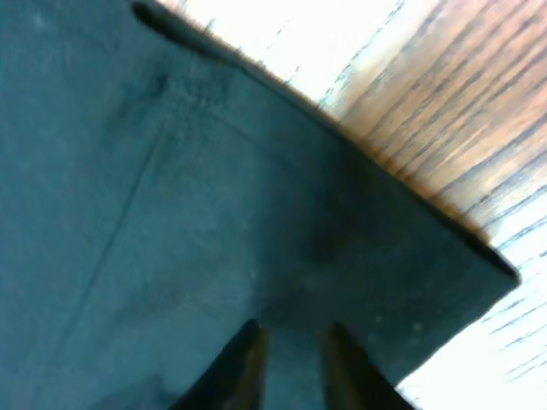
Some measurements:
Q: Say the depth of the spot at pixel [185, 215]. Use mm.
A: Estimated at 141 millimetres.
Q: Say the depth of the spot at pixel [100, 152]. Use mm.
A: Estimated at 142 millimetres.
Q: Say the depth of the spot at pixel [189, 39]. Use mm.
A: Estimated at 120 millimetres.
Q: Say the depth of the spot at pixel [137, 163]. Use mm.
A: Estimated at 140 millimetres.
